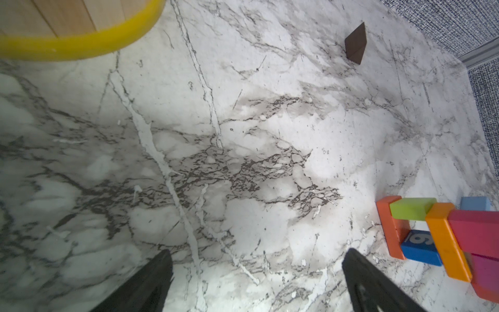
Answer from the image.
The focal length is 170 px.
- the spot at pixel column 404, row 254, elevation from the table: 0.6 inches
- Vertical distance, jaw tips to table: 1.5 inches
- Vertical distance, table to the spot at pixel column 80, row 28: 0.8 inches
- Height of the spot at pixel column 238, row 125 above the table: 0.0 inches
